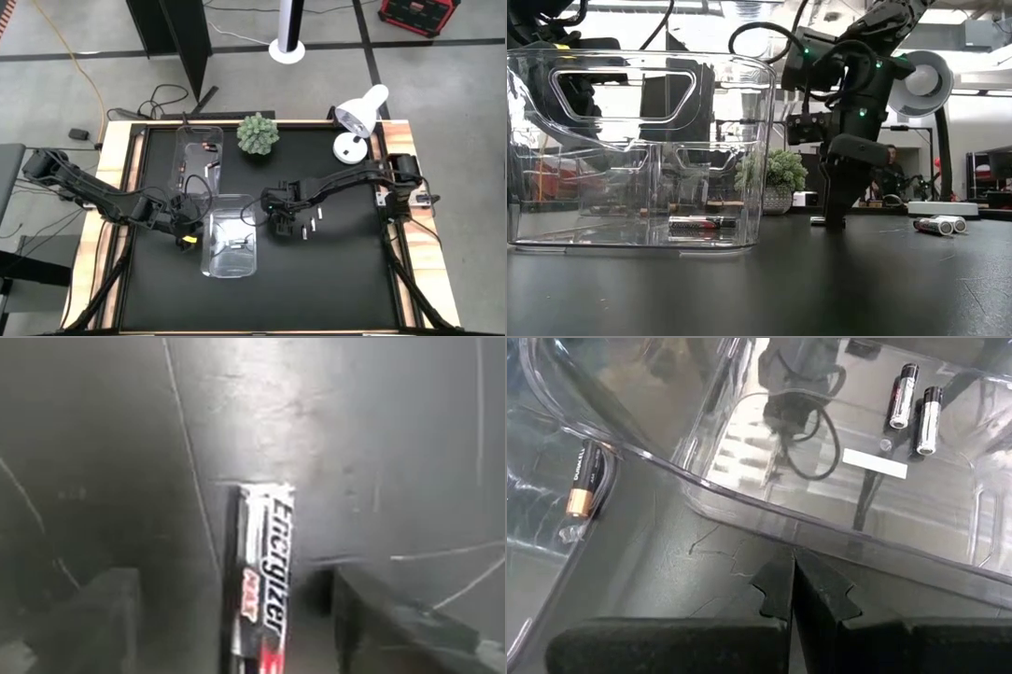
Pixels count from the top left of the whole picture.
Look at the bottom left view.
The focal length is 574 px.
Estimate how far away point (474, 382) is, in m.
0.105
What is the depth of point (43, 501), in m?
0.103
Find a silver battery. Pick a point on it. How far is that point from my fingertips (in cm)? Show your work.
Where the fingertips would meet: at (230, 599), depth ~ 10.9 cm
Silver battery: at (261, 621), depth ~ 10.3 cm
Ahead = object depth - fingertip depth = 10.3 - 10.9 = -0.6 cm
Right of the fingertips ~ 0.5 cm
Down from the fingertips ~ 0.3 cm
Distance = sqrt(ahead**2 + right**2 + down**2) = sqrt((-0.6)**2 + 0.5**2 + 0.3**2) = 0.8 cm
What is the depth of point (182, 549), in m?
0.105
